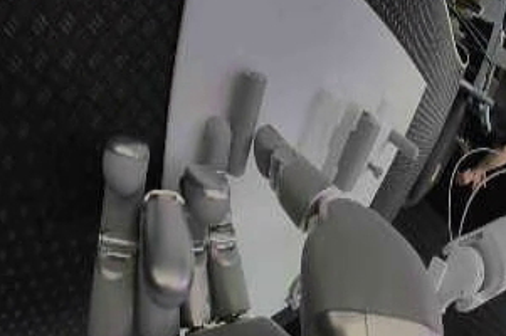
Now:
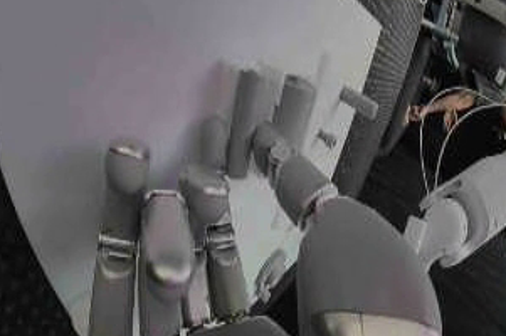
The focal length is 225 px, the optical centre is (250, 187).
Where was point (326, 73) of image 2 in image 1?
[383, 116]
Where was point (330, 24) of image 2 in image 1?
[389, 76]
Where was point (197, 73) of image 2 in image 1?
[306, 91]
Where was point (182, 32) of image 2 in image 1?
[305, 60]
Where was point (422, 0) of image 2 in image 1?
[463, 63]
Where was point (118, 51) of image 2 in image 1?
[268, 58]
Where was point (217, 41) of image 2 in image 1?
[322, 72]
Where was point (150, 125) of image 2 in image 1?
[271, 118]
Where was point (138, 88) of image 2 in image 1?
[272, 89]
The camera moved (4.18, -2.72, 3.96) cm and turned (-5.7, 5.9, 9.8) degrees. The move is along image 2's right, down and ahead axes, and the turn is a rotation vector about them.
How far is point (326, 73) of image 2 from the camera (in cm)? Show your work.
Match in image 1: (383, 116)
Lens distortion: too large to triangulate
Depth ≈ 20.4 cm
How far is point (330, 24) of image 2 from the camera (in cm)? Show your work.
Match in image 1: (389, 76)
Lens distortion: too large to triangulate
Depth ≈ 17.6 cm
